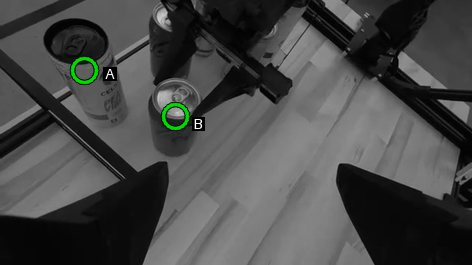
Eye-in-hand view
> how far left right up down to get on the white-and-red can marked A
16.3 centimeters to the left, 3.6 centimeters up.
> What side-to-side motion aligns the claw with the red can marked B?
8.0 centimeters to the left.
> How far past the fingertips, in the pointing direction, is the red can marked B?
~15.9 centimeters.
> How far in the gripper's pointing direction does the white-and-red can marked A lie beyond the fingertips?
~14.5 centimeters.
